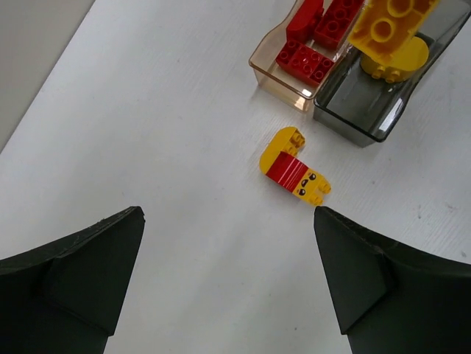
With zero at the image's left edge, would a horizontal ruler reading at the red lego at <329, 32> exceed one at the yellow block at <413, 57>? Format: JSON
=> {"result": "no"}
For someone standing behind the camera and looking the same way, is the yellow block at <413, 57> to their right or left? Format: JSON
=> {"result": "right"}
